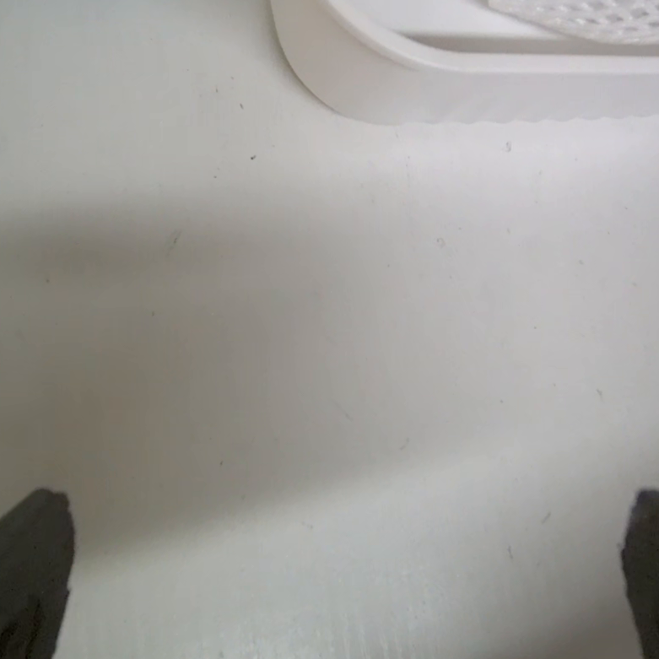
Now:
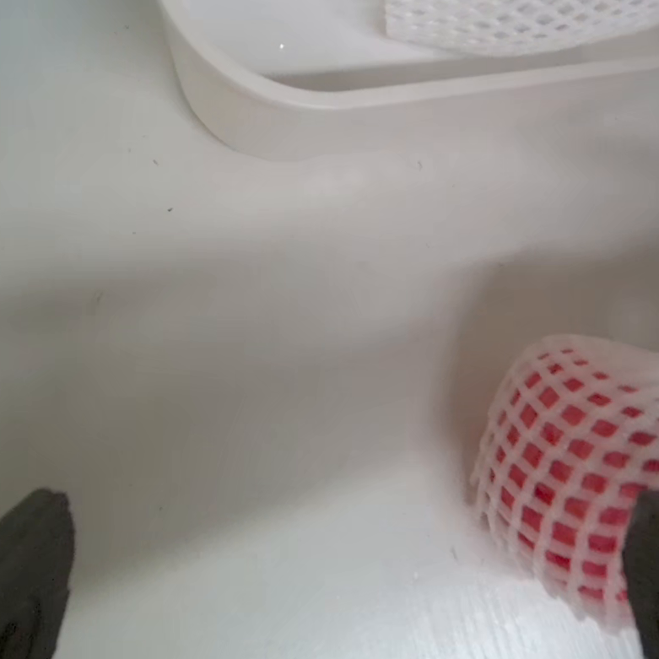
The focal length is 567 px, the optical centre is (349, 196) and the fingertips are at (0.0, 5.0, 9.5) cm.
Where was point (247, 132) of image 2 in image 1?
[340, 86]
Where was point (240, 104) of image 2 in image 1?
[342, 51]
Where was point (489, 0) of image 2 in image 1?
out of view
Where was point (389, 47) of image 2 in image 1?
[488, 18]
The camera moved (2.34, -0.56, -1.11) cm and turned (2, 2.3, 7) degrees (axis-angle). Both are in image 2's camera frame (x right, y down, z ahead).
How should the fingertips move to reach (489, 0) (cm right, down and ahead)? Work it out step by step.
Match in image 1: out of view, so can't triangulate
Depth by eye ~ 23.9 cm
Right of the camera ~ 5.9 cm
Down from the camera ~ -7.8 cm
From the fingertips = (right, down, depth) - fingertips = (5.9, -7.8, 23.9) - (0.0, 5.0, 9.5) = (5.9, -12.8, 14.4) cm
Between the fingers? no
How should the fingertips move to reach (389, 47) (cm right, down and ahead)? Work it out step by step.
Match in image 1: (488, 18)
Lens distortion: small
With the camera's turn undone = (488, 18) rotated by (-2, -2.3, -7) degrees = (442, 27)
Disparity in x = 442 - 389 = 53 px
Pixels from centre = 442 - 349 = 93 px
Depth = (focal length * move right - pixels from centre * move ahead) / disparity = (567 * 2.34 - 93 * (-1.11)) / 53 = (1326.78 - (-103.23)) / 53 = 1430.01 / 53 = 27.0 cm
Right of the camera ~ 1.9 cm
Down from the camera ~ -6.6 cm
From the fingertips = (right, down, depth) - fingertips = (1.9, -6.6, 27.0) - (0.0, 5.0, 9.5) = (1.9, -11.6, 17.5) cm
Between the fingers? no
